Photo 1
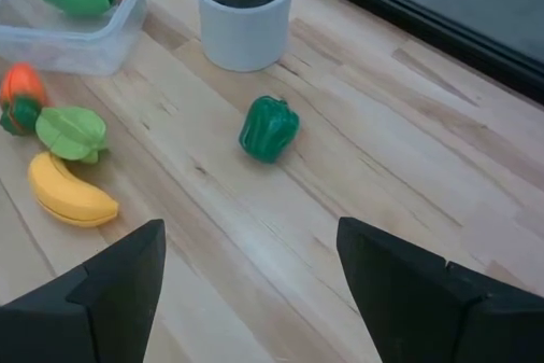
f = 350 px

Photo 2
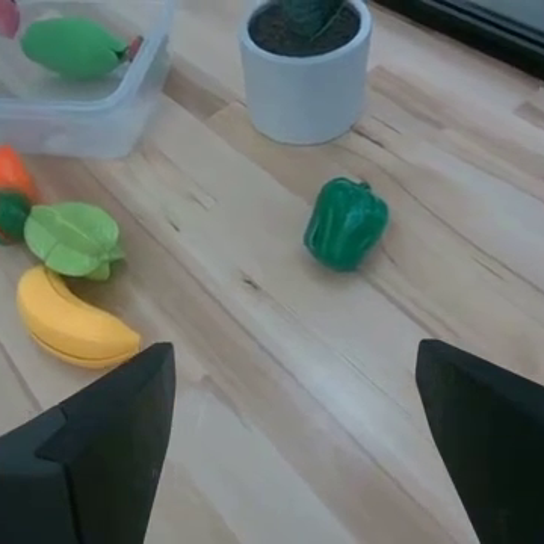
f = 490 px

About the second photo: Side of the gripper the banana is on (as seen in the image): left
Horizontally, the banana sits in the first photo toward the left.
